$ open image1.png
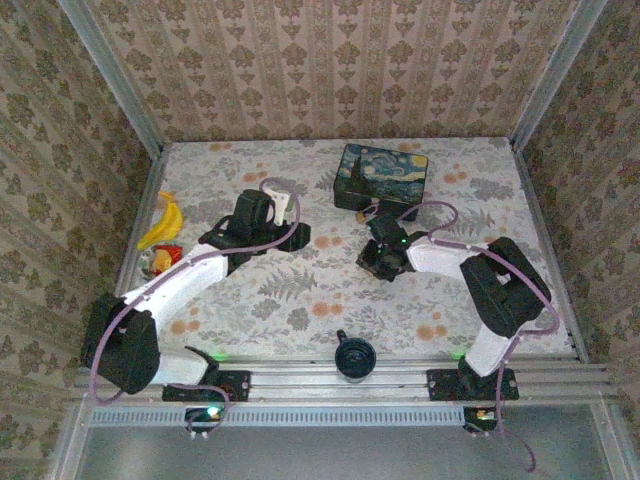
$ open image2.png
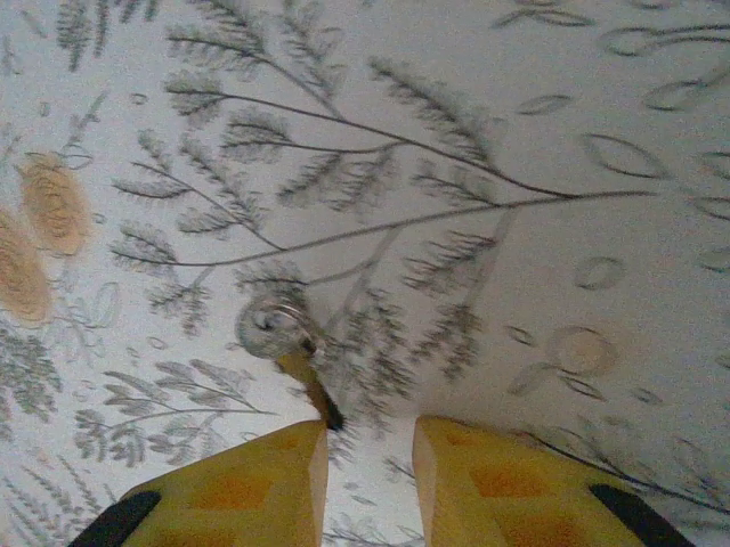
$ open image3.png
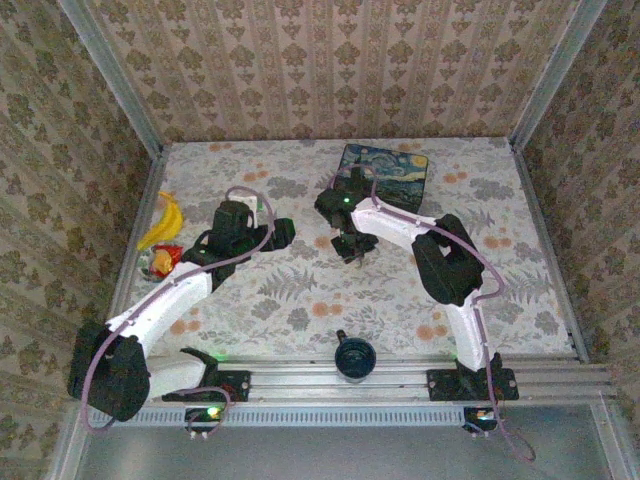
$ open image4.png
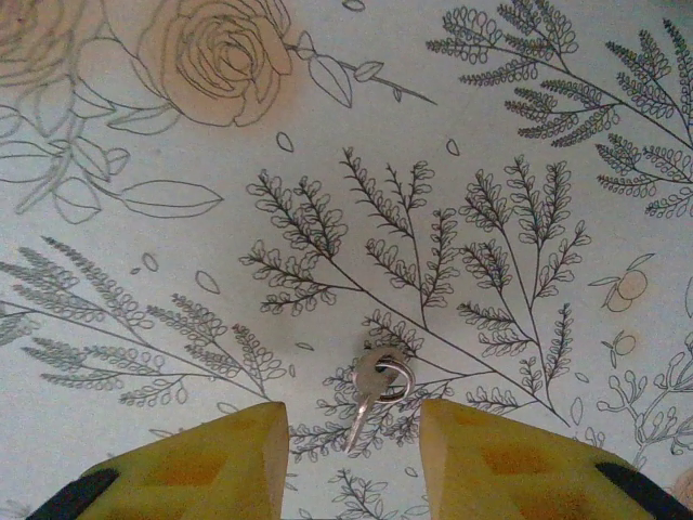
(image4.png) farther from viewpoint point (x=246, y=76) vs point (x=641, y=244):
Point (x=641, y=244)
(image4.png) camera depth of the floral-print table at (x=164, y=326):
4.0 inches
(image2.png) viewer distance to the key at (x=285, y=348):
4.0 inches
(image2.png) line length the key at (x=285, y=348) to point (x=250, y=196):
1.4 inches
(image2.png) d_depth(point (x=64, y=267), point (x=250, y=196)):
1.6 inches
